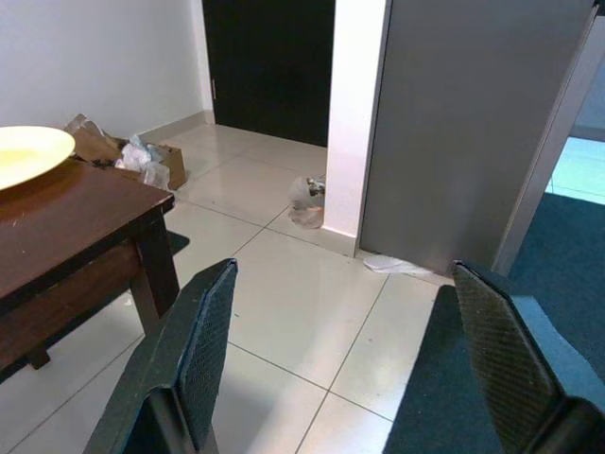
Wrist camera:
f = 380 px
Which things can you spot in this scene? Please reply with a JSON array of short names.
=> ["wooden table", "pale yellow round dish", "cardboard box", "plastic bags", "black door", "large grey panel", "dark mat", "tiled floor", "white walls", "gripper fingers"]
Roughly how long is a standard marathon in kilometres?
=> About 42 km
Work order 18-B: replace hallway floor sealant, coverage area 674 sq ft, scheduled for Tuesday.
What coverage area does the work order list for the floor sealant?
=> 674 sq ft
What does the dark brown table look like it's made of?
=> Wood
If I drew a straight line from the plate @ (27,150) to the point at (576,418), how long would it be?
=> 634mm
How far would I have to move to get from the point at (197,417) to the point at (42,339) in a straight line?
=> 349mm
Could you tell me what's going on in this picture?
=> A gripper's two dark fingers reach into a room with a glossy tiled floor, a dark brown table holding a pale yellow dish, some bags and cardboard by the wall, and a large grey panel on the right.
